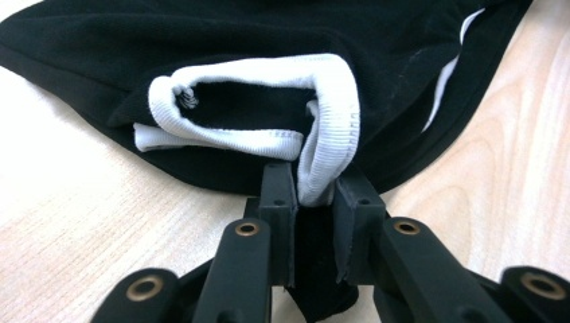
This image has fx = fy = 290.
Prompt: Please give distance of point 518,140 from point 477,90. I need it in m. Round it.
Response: 0.03 m

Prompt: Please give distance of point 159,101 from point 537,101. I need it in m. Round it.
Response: 0.19 m

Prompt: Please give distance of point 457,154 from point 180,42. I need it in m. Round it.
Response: 0.13 m

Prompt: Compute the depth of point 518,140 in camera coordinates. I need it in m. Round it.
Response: 0.14 m

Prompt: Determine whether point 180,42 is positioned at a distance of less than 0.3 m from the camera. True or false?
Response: True

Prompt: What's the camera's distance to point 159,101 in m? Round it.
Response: 0.09 m

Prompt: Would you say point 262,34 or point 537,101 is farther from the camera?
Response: Point 537,101

